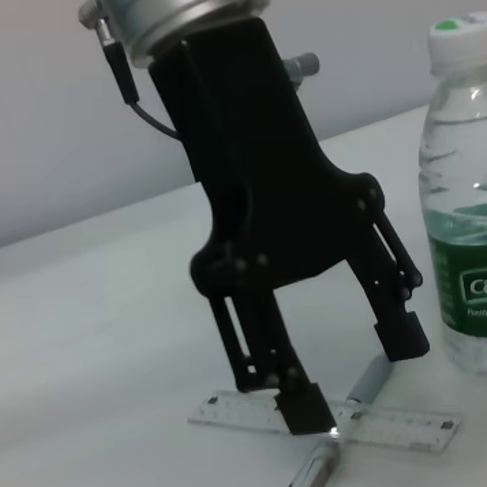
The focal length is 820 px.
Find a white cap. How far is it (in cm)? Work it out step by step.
Location: (463, 42)
Edges: (459, 17), (470, 68)
Span in the image = sqrt((470 - 459)^2 + (68 - 17)^2) = 52 px
True span ≈ 2.3 cm
Depth = focal length * true span / span in the image = 820 * 2.3 / 52 = 36.3 cm
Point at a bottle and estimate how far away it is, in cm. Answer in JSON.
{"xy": [483, 179], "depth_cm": 37.8}
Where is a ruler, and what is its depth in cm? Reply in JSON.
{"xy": [374, 424], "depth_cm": 41.7}
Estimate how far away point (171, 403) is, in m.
0.49
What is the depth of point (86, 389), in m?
0.53
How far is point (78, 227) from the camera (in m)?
0.79
